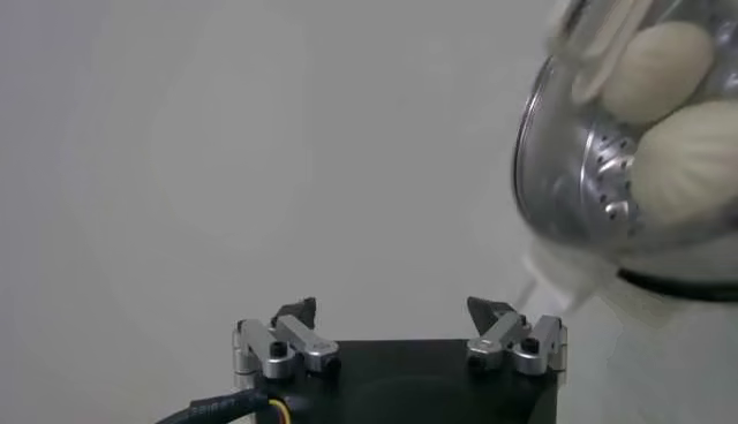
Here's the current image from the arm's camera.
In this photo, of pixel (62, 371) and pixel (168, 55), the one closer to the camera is pixel (168, 55).
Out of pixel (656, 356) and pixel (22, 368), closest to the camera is pixel (656, 356).
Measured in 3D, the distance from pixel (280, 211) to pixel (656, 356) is 491 mm.
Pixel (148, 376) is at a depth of 638 mm.
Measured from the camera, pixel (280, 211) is 573 mm away.
